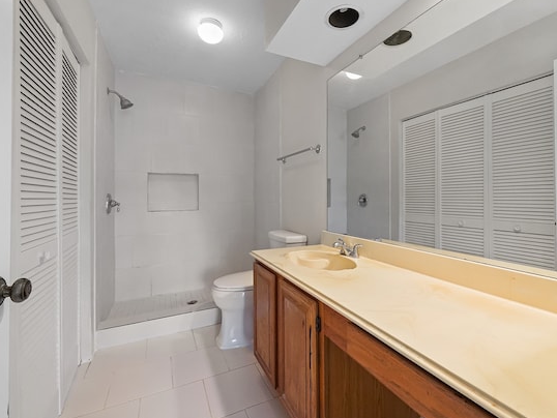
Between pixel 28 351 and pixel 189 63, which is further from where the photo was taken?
pixel 189 63

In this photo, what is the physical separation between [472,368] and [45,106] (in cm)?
179

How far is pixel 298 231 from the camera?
7.07 ft

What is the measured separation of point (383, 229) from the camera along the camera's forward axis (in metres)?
1.42

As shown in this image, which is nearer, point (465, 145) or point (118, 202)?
point (465, 145)

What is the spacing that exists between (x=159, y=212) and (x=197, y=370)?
5.29ft

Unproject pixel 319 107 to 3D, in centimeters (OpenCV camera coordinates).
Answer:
(31, -76, 188)

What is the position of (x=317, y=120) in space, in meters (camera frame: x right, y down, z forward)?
(0.30, -0.66, 1.90)

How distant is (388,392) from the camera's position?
1.10 meters

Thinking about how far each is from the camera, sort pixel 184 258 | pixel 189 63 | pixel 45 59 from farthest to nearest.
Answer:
pixel 184 258 → pixel 189 63 → pixel 45 59

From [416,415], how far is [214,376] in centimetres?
116

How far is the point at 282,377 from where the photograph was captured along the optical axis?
1.30m

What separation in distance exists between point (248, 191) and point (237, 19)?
175cm

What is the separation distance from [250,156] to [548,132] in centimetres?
266

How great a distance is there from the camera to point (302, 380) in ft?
3.56

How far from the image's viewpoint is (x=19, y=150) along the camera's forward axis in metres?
1.00

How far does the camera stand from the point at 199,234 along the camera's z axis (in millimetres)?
2938

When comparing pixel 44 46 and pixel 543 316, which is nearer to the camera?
pixel 543 316

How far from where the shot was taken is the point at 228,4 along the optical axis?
1.67m

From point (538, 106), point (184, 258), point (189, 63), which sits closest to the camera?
point (538, 106)

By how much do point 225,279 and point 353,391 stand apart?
51.9 inches

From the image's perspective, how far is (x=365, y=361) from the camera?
2.51 feet

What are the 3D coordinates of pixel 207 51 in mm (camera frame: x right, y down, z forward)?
(-590, -1341, 2196)
